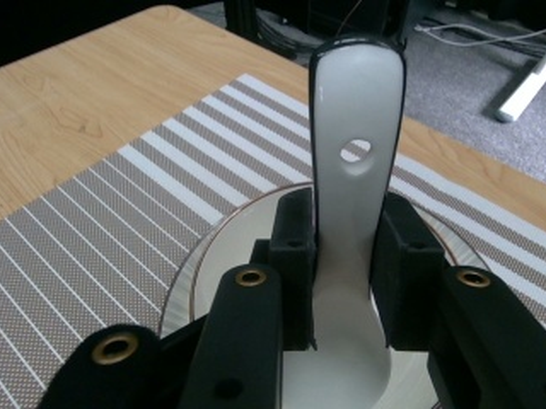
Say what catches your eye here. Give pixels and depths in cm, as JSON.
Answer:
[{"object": "white plate", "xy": [198, 273], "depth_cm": 15.9}, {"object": "white ceramic spoon", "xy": [357, 109], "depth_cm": 7.6}]

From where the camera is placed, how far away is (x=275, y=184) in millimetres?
285

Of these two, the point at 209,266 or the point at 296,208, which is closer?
the point at 296,208

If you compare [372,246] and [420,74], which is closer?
[372,246]

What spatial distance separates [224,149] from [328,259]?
23.3 cm

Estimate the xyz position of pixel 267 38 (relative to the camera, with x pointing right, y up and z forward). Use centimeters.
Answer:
(-2.2, 69.2, 154.5)

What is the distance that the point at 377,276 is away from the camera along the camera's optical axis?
0.09 meters

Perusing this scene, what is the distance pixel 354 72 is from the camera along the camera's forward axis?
0.238 feet

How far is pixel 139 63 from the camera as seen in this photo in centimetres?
39.3

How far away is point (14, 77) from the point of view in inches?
15.02

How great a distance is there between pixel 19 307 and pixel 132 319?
0.07m

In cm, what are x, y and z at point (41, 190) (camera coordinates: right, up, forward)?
(-17.0, 1.1, 28.8)

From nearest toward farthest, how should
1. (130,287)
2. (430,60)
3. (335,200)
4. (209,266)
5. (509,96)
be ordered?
(335,200) → (209,266) → (130,287) → (509,96) → (430,60)

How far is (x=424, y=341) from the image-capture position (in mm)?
79

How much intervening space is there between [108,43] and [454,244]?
407mm

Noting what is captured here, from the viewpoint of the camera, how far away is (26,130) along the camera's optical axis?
33.1 centimetres

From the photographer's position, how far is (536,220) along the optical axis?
0.843ft

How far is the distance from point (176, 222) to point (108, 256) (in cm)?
4.8
